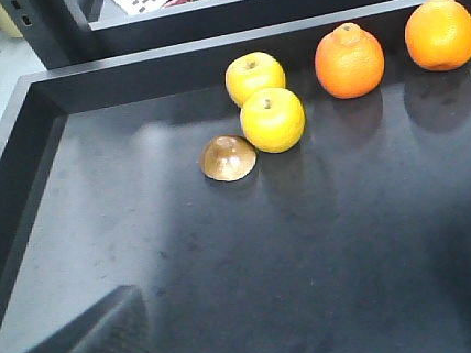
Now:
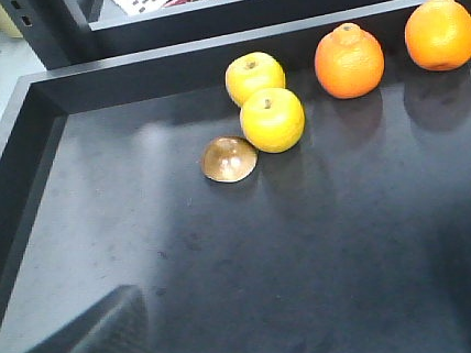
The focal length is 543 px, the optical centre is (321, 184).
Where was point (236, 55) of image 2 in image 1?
[236, 55]
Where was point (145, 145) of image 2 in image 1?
[145, 145]
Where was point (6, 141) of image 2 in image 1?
[6, 141]
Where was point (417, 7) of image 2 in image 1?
[417, 7]
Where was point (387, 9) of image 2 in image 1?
[388, 9]
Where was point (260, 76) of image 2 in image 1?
[260, 76]
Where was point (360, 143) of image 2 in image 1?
[360, 143]
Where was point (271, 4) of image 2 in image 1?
[271, 4]
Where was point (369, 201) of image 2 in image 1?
[369, 201]
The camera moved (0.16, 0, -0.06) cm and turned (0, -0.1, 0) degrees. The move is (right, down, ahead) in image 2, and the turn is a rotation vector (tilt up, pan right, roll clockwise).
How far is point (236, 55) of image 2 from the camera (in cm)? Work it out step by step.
In image 1: (236, 55)
Lens distortion: small
Corrected for the turn = (236, 55) rotated by (0, 0.1, 0) degrees = (237, 55)
Parallax in x = 237 - 236 = 1 px, too small to triangulate
Estimated depth ~ 77.7 cm
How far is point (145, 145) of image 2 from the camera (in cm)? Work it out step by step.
In image 1: (145, 145)
Lens distortion: small
Corrected for the turn = (145, 145) rotated by (0, 0.1, 0) degrees = (146, 145)
Parallax in x = 146 - 145 = 1 px, too small to triangulate
Estimated depth ~ 75.4 cm
